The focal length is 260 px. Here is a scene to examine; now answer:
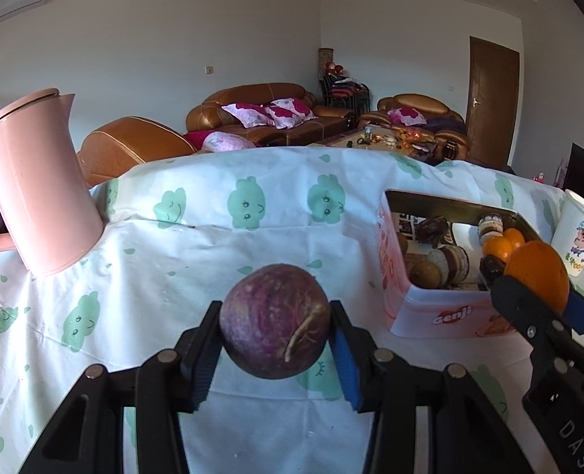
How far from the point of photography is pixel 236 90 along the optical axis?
245.2cm

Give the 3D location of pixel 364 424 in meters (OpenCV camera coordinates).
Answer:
(0.044, 0.107, 0.114)

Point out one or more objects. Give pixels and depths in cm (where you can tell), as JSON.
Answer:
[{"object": "purple passion fruit", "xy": [275, 326], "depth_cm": 8.5}, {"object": "pink kettle", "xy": [39, 182]}]

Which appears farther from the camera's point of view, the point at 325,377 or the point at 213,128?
the point at 213,128

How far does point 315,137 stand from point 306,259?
101.85 inches

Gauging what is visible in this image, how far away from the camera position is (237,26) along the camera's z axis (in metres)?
2.27

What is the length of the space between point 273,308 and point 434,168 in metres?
0.31

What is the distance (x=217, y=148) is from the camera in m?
1.23

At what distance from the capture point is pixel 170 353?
0.07 meters

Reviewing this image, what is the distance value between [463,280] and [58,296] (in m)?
0.40

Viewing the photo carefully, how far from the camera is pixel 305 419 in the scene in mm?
119

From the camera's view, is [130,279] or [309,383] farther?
[130,279]

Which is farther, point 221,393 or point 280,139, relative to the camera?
point 280,139

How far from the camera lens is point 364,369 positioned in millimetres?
72

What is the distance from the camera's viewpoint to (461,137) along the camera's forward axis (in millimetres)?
2569

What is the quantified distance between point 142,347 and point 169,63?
8.819 ft

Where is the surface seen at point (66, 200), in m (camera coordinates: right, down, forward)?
(-0.267, -0.047, 0.214)

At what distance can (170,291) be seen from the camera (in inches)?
7.86
